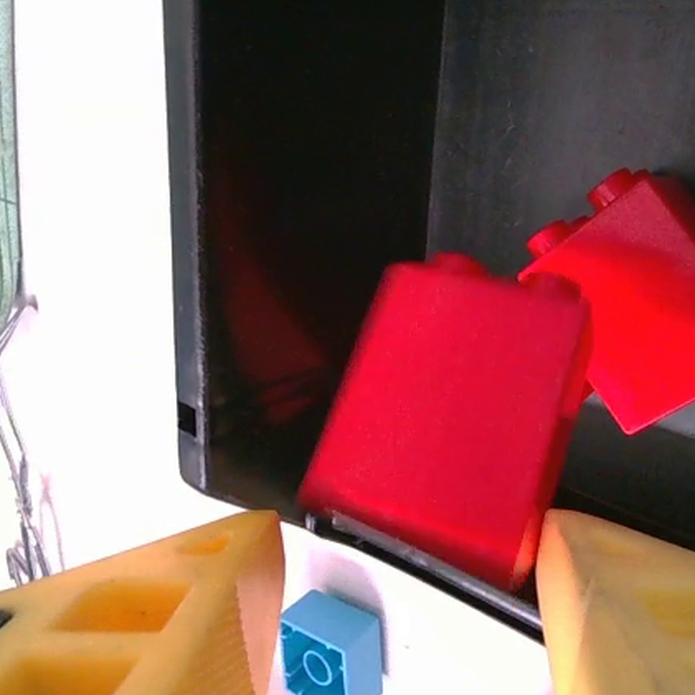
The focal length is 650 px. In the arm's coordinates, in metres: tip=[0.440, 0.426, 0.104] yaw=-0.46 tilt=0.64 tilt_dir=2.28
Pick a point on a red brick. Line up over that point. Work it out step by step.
Red brick: pixel (443, 395)
Spot straight below the gripper: (415, 543)
Offset right in the image ≈ 0.000 m
Offset up in the image ≈ 0.020 m
Image right, in the arm's axes = (cos(yaw), sin(yaw)) = (cos(-0.46), sin(-0.46)) = (0.896, -0.444)
Image up, in the arm's axes = (-sin(yaw), cos(yaw)) = (0.444, 0.896)
Move = offset right × image right + offset up × image up = 0.000 × (0.896, -0.444) + 0.020 × (0.444, 0.896) = (0.009, 0.018) m
New position = tip + move = (0.440, 0.426) + (0.009, 0.018) = (0.449, 0.444) m
Distance to move = √(0.009² + 0.018²) = 0.02012 m
Lined up before moving (within 0.02 m)? 0.02012 ≥ 0.02, so no
